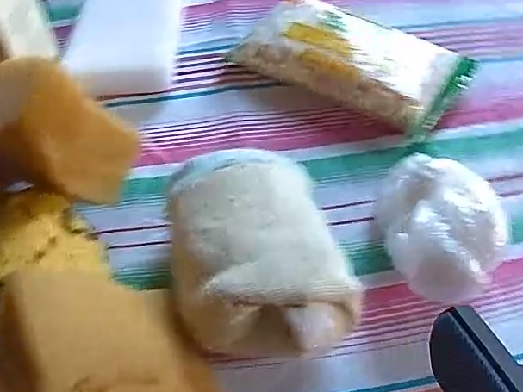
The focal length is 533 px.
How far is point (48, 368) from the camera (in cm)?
12.5
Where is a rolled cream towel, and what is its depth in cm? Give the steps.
Pixel: (256, 256)
Opposite edges: (168, 259), (341, 248)
Apparent size = √((341 − 168)² + (259 − 248)²) = 173 px
Actual size ≈ 5.7 cm
Distance = focal length × actual size / apparent size = 533 × 5.7 / 173 = 17.6 cm
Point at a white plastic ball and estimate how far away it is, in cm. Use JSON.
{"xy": [441, 230], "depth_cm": 16.7}
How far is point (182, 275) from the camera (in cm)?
17.2
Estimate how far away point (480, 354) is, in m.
0.08
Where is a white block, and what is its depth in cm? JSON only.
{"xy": [131, 23], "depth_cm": 27.2}
